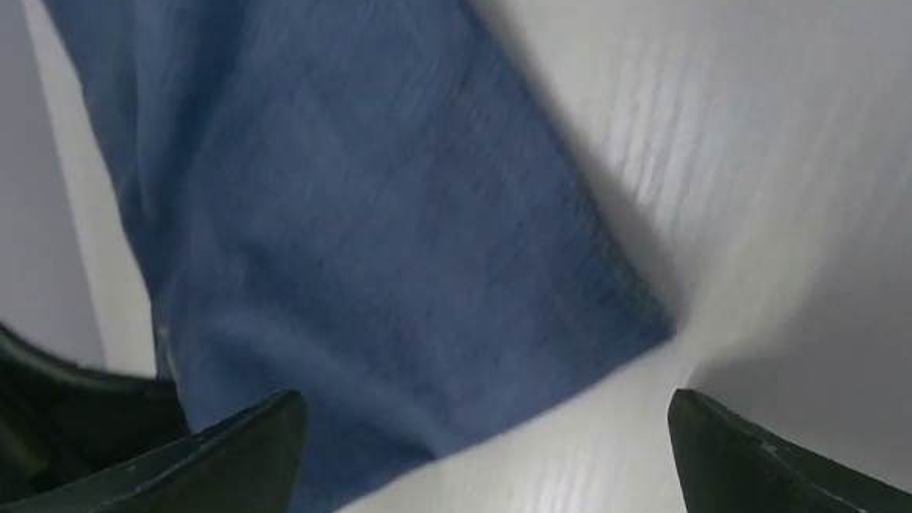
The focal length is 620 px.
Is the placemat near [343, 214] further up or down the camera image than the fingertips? up
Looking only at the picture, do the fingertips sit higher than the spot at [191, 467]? yes
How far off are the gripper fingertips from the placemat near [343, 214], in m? 0.093
